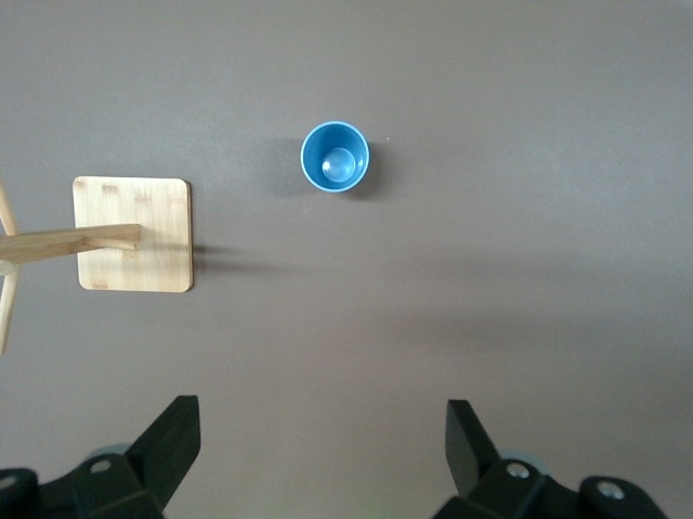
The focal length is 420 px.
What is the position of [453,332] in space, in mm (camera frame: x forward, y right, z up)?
(615, 151, -100)

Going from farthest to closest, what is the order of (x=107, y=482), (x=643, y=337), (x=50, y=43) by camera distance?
1. (x=643, y=337)
2. (x=50, y=43)
3. (x=107, y=482)

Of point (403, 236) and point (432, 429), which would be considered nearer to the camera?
point (403, 236)

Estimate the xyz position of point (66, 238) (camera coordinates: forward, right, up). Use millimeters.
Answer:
(426, -290, 26)

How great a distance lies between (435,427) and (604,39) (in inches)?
23.43

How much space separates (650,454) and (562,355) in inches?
8.60

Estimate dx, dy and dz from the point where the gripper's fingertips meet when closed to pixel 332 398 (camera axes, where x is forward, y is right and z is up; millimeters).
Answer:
(465, -15, -140)

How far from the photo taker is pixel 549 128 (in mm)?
574

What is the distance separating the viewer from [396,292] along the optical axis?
23.87 inches

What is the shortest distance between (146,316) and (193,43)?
386 mm

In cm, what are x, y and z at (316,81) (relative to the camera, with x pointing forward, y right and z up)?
(56.5, -4.5, 24.7)

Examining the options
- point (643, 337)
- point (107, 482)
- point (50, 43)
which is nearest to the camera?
point (107, 482)

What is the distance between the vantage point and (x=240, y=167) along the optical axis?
581 millimetres

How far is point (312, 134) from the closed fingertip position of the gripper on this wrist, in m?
0.38

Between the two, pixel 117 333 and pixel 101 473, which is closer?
pixel 101 473

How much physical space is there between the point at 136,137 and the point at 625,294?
2.396 feet

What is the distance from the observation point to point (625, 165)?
582 mm

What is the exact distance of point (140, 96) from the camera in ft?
1.86

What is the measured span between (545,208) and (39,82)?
2.350ft

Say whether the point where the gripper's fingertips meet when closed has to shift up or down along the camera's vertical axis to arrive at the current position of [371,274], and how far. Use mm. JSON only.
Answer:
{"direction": "up", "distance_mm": 48}

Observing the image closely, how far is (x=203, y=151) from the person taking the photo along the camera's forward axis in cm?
57.7

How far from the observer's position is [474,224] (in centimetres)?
59.3

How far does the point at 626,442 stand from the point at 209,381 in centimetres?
64.4

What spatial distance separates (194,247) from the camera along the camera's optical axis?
1.957ft

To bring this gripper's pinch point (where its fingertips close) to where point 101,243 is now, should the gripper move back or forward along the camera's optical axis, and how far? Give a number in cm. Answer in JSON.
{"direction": "forward", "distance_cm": 30.3}

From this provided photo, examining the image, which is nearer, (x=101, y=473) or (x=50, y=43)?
(x=101, y=473)

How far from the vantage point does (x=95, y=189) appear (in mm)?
575
